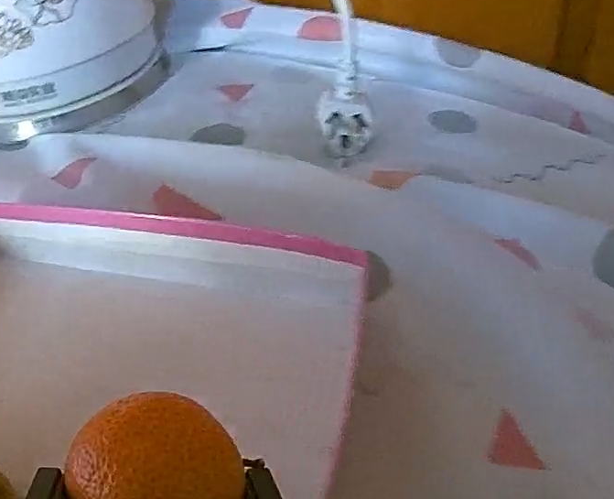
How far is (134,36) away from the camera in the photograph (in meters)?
0.334

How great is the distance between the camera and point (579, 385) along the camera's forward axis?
204mm

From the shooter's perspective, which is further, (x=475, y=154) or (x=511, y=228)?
(x=475, y=154)

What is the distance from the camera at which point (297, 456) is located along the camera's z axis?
6.73 inches

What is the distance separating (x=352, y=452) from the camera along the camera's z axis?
0.579 feet

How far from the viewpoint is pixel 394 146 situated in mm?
314

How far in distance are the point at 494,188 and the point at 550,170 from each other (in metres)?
0.049

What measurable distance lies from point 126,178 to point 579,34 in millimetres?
316

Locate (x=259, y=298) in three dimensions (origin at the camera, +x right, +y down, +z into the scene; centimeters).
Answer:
(-1.8, 1.9, 21.7)

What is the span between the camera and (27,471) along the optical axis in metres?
0.159

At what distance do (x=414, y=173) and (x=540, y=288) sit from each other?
0.085m

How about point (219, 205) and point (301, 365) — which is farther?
point (219, 205)

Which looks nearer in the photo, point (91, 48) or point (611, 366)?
point (611, 366)

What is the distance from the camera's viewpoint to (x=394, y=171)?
28.1cm

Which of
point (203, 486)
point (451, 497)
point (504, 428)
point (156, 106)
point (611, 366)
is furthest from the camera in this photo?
point (156, 106)

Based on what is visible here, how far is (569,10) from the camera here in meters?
0.333

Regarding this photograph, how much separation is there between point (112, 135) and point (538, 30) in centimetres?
29.3

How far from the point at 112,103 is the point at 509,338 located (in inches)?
10.68

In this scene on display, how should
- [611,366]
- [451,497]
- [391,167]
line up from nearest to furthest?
[451,497]
[611,366]
[391,167]

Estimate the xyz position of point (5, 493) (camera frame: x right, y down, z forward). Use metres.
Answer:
(-0.087, 0.072, 0.138)

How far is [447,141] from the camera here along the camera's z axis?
1.054 ft

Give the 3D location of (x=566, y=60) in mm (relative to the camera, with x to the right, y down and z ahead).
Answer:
(192, -135, 356)

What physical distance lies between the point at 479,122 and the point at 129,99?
225 millimetres
